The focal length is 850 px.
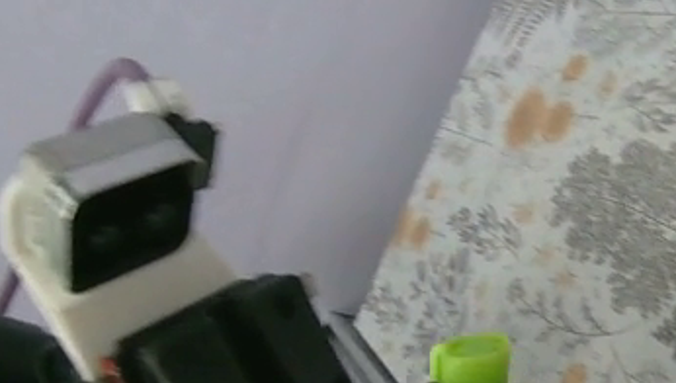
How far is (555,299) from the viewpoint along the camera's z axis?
0.52 meters

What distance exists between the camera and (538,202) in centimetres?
56.8

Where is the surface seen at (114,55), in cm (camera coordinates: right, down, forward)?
(-16.3, -9.9, 69.2)

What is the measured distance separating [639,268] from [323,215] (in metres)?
0.37

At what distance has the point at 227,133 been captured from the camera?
732mm

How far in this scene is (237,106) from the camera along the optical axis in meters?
0.73

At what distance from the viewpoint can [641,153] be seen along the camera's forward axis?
1.604 ft

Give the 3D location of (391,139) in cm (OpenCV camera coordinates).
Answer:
(5.0, -4.5, 77.3)

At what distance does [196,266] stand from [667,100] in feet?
1.06

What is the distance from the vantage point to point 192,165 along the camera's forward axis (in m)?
0.26

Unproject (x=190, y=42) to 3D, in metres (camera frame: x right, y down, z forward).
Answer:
(-0.109, -0.113, 0.705)

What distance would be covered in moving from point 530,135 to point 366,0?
206 millimetres

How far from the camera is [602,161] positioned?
519 mm

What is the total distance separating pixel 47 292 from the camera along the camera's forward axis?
25.6 centimetres

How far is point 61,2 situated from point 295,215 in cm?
24.2

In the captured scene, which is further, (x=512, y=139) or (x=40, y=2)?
(x=40, y=2)

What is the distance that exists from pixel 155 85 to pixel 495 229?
36.5cm

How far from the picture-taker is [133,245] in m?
0.26

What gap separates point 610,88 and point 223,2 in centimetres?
31.7
